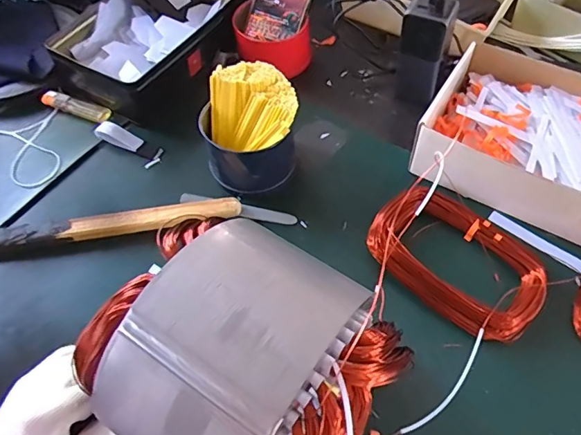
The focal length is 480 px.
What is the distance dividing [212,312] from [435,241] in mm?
317

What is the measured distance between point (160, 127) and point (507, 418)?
51.8 cm

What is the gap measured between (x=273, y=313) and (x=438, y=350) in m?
0.23

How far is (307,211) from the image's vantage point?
0.53m

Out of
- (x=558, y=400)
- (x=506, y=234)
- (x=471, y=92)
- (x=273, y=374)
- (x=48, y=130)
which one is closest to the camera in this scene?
(x=273, y=374)

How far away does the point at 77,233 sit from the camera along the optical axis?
515mm

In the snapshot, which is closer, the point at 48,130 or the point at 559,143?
the point at 559,143

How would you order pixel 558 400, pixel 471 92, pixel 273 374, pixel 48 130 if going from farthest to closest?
pixel 48 130
pixel 471 92
pixel 558 400
pixel 273 374

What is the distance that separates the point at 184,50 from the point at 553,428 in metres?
0.57

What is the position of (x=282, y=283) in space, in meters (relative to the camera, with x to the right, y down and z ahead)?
(-0.004, 0.037, 0.273)

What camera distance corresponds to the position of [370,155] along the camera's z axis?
1.878ft

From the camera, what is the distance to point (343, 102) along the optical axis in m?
0.64

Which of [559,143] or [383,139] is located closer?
[559,143]

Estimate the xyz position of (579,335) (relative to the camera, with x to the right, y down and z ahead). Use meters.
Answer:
(0.278, 0.114, 0.443)

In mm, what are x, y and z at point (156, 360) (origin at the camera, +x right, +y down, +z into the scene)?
(-68, 74, 256)

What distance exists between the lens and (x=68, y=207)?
1.849 ft

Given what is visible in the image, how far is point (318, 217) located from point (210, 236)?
0.25 m

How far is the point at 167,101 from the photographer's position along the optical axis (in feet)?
2.07

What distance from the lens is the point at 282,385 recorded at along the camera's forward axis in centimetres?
23.5

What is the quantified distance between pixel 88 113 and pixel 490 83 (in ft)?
1.63

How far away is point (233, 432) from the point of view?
0.24 metres

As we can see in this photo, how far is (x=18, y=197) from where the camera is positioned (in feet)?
1.83

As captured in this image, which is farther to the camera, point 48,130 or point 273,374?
point 48,130
